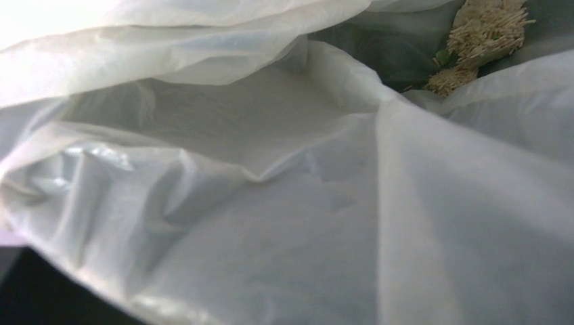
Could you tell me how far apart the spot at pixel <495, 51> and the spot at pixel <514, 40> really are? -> approx. 1.4 centimetres
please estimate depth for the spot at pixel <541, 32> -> approx. 19.2 centimetres
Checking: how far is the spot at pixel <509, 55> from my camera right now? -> approx. 20.0 centimetres
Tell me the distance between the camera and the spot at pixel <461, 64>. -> approx. 20.8 centimetres
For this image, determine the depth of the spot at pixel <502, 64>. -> approx. 20.3 centimetres
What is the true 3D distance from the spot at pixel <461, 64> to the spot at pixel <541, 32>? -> approx. 4.9 centimetres
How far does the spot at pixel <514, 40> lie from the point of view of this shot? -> approx. 19.1 centimetres
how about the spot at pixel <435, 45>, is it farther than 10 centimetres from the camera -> yes
